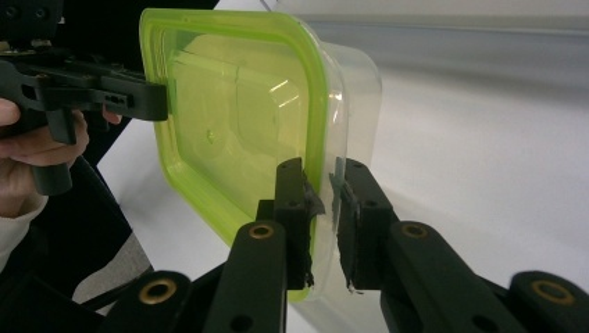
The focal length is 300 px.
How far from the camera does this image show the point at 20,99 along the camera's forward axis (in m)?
0.183

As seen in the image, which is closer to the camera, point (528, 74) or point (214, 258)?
point (528, 74)

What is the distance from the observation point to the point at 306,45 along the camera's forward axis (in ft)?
0.286

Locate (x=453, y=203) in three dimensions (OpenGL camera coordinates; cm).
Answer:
(9.2, -2.1, -17.3)

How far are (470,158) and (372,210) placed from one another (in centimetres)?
13.5

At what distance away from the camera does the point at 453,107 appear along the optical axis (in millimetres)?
198

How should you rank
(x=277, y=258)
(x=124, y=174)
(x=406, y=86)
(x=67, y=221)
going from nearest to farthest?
1. (x=277, y=258)
2. (x=406, y=86)
3. (x=124, y=174)
4. (x=67, y=221)

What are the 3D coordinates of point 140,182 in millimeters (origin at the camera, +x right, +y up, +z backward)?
(-190, -20, -374)

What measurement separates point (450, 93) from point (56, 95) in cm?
24.7

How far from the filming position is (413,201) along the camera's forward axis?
0.186m

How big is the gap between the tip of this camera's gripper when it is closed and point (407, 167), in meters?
0.108

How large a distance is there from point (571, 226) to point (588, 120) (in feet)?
0.191

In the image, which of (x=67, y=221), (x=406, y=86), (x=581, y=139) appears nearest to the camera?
(x=581, y=139)

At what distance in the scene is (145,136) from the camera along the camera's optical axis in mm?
421

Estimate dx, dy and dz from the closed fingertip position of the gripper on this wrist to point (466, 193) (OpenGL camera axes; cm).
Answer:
(9.0, -0.9, -6.0)

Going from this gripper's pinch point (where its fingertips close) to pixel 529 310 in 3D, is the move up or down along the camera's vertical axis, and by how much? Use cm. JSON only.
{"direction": "down", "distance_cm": 1.8}

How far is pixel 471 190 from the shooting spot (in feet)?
0.561

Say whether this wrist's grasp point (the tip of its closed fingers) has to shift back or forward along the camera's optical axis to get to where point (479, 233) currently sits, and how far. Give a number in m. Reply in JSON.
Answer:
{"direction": "forward", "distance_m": 0.048}

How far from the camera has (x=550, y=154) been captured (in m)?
0.157

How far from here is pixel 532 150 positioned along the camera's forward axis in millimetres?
163

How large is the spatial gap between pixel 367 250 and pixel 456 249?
0.114 metres

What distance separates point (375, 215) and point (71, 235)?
50.00 inches

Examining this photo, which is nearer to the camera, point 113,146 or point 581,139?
point 581,139

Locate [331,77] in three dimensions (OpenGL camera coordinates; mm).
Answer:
(11, 26, -86)

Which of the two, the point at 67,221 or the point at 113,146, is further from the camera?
the point at 67,221

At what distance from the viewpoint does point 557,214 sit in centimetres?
14.6

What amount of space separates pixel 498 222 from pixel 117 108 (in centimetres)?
23.2
